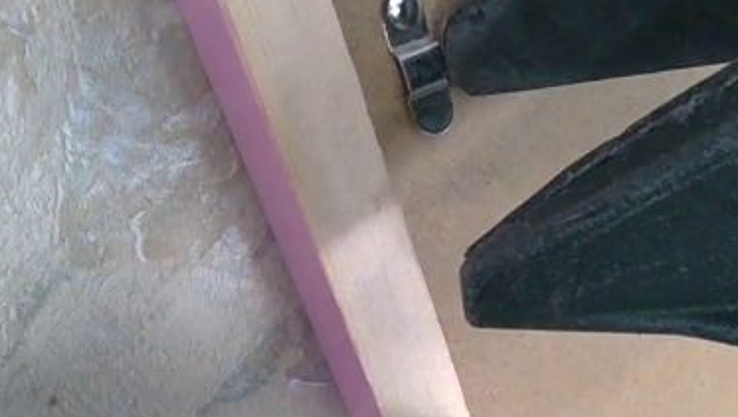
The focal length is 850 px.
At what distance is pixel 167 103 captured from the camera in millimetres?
132

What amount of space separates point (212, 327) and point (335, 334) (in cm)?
2.0

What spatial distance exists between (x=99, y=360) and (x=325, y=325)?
0.036 metres

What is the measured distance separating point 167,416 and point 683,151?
0.097 metres

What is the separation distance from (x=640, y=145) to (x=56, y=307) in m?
0.088

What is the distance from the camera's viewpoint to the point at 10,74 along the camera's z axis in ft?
0.402

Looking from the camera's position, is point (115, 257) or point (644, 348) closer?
point (115, 257)

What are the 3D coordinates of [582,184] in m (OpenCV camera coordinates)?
(0.024, -0.003, 0.093)

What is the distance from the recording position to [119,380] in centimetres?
13.7

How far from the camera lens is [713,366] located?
0.194 m

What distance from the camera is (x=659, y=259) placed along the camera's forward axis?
9.3 centimetres

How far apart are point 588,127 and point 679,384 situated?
68 mm

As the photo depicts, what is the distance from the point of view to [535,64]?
5.38 inches

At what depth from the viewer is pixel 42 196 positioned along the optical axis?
12.7 cm

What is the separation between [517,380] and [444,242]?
36mm

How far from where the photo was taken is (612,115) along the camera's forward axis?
0.554ft

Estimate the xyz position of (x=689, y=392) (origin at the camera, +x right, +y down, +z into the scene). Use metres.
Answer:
(0.076, 0.043, 0.192)

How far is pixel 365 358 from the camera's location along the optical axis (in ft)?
0.457

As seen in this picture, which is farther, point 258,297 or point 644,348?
point 644,348

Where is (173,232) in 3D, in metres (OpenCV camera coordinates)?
(-0.030, 0.004, 0.136)
